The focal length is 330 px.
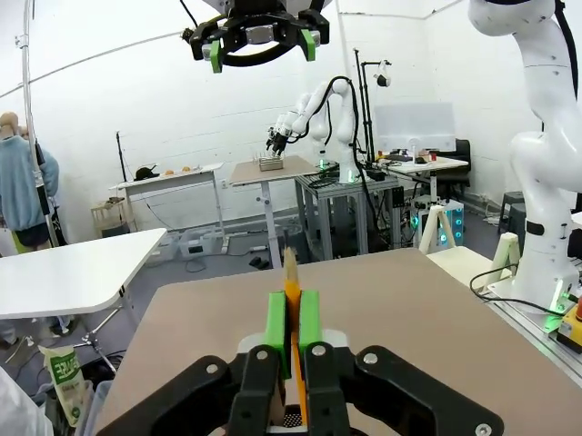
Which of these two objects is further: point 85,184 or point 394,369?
point 85,184

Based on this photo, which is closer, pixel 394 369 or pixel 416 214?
pixel 394 369

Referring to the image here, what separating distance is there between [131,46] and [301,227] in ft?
9.663

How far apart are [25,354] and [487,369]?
2.732m

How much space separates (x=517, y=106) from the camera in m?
2.613

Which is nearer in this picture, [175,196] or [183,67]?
[183,67]

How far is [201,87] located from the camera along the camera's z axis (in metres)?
3.467

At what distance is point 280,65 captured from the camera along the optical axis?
11.662 feet

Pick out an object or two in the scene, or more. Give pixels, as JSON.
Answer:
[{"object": "orange pencil", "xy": [289, 267]}]

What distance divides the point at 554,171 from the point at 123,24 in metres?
4.260

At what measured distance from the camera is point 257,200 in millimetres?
3982

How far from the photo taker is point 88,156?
3416 mm

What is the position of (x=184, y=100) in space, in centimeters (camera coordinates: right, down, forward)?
(-125.5, -141.8, 346.9)

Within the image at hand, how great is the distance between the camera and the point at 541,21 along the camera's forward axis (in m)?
0.376

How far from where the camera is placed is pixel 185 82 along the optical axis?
11.198 ft

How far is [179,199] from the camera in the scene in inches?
150.55

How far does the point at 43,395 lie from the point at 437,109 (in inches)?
123.16

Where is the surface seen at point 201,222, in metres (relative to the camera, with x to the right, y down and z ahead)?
(-1.133, -0.023, 3.957)
